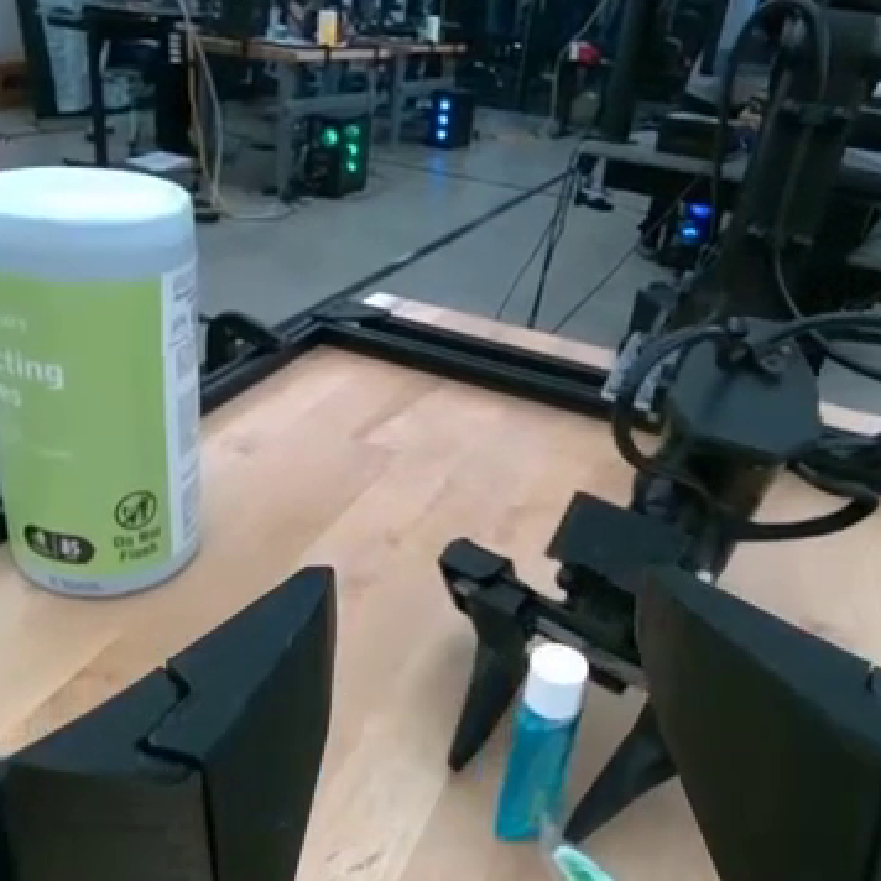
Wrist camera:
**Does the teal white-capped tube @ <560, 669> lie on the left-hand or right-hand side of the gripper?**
Right

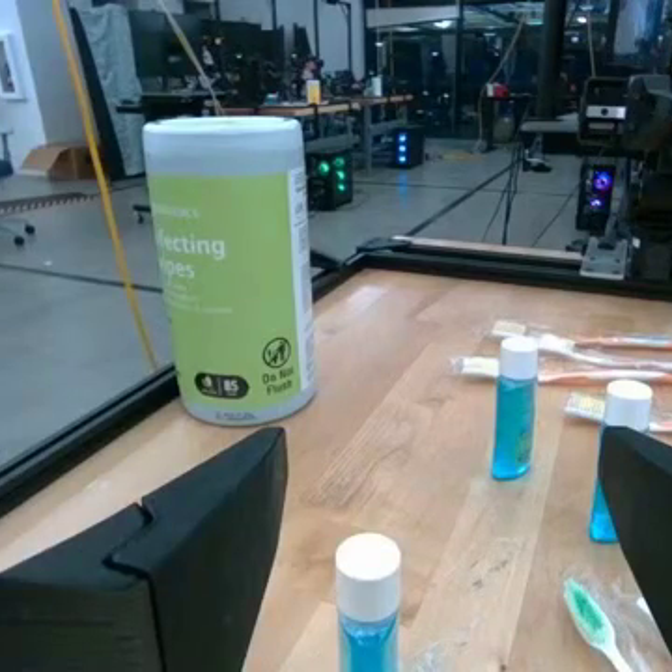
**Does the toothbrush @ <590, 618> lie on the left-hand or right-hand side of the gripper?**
Right

